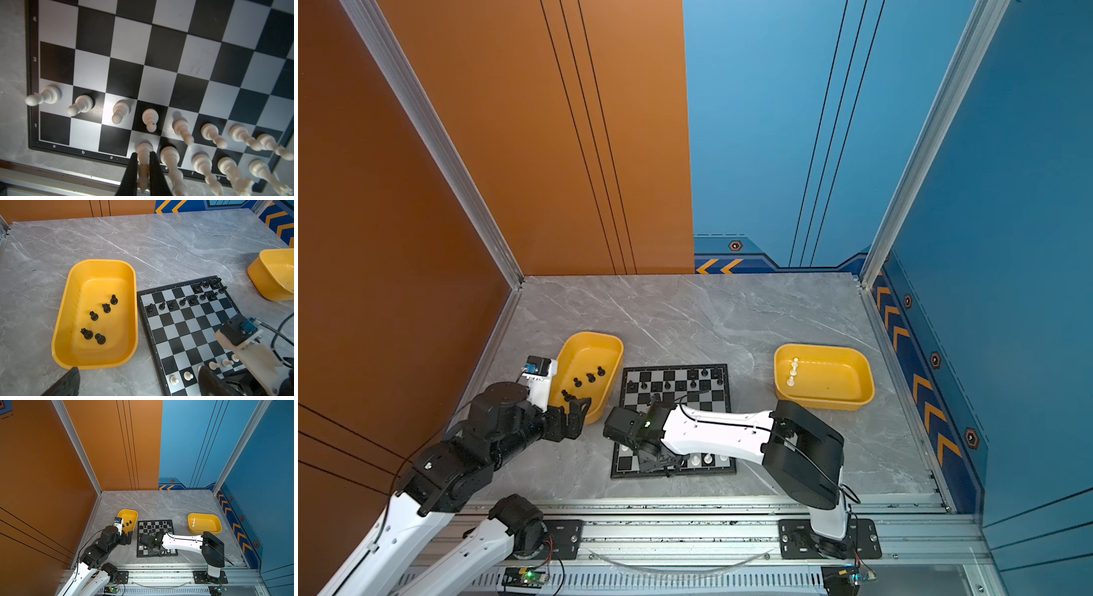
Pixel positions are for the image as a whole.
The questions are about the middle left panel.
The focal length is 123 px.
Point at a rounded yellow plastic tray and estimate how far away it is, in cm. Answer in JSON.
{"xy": [101, 261], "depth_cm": 32.7}
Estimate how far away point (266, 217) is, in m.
0.659
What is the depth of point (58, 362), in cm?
21.6
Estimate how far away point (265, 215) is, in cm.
65.9
